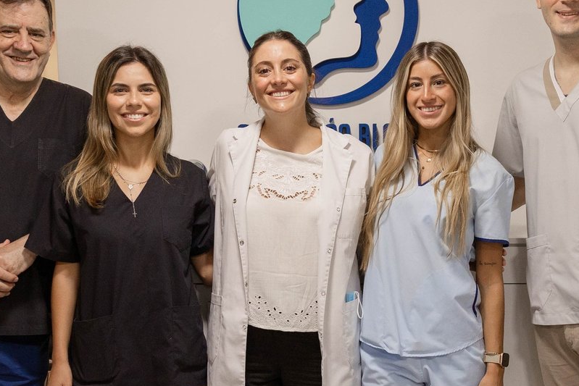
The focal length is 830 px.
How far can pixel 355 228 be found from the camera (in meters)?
2.06

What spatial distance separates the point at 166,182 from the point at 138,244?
180 millimetres

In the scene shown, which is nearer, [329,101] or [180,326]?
[180,326]

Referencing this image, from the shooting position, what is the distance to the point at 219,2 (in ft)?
8.23

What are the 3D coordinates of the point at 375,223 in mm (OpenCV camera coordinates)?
(219, 78, 2088)

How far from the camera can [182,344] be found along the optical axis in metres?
2.11

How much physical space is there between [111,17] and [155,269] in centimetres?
84

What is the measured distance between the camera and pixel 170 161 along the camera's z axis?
219cm

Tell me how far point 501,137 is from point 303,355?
807 millimetres

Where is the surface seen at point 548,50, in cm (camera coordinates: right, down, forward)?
(76, -42, 244)

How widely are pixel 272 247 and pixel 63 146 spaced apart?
25.5 inches

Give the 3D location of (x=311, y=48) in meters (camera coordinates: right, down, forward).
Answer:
(0.07, -0.43, 2.52)

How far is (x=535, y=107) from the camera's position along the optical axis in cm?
212

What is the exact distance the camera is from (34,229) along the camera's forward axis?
214cm

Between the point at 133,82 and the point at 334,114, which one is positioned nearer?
the point at 133,82

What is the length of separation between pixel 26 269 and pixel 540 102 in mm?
1392

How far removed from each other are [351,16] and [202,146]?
1.92 feet

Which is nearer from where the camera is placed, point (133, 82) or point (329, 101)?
point (133, 82)

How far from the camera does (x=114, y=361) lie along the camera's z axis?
2.09 meters

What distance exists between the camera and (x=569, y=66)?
2111mm

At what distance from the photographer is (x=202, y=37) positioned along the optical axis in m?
2.51
